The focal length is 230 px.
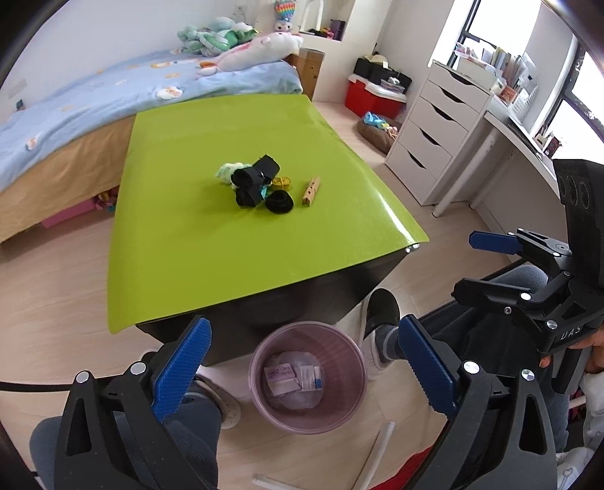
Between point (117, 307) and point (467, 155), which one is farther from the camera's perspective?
point (467, 155)

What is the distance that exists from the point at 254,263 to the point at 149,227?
15.3cm

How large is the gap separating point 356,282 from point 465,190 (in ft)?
3.97

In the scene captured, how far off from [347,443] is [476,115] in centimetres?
121.2

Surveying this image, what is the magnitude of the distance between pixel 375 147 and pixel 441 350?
1465 millimetres

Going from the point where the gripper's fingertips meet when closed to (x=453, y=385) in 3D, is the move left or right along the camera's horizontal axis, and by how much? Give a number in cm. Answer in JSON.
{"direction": "right", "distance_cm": 5.1}

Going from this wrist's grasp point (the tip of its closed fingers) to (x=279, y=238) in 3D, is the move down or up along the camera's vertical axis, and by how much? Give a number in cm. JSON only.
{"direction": "up", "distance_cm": 5.6}

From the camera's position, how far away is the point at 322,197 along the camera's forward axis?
34.2 cm

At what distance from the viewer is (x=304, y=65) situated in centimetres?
53.3

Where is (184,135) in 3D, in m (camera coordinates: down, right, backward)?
(-0.239, -0.240, -0.375)

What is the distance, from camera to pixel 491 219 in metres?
1.14

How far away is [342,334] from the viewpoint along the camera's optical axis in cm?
40.8

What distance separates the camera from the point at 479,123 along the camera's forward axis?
0.63 metres

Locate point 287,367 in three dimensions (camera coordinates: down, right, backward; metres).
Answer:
(0.266, -0.042, -0.504)

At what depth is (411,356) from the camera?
90 millimetres

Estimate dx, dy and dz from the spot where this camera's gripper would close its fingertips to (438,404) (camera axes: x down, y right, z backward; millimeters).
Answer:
(19, 49, 70)

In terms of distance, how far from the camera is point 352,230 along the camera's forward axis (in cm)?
31.5

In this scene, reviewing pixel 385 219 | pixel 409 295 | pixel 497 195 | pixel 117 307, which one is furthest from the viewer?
pixel 497 195

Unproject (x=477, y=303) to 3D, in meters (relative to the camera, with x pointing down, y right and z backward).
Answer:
(0.030, 0.107, -0.112)

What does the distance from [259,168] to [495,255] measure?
1.40m

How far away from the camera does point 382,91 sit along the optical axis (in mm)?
1284

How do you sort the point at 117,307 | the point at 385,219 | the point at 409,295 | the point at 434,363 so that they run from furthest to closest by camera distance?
the point at 409,295, the point at 385,219, the point at 117,307, the point at 434,363

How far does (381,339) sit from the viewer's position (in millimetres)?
527

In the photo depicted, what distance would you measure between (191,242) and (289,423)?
33.7 cm

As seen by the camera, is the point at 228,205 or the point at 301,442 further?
the point at 301,442

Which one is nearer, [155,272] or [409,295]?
[155,272]

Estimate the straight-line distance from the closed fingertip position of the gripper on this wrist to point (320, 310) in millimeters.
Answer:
307
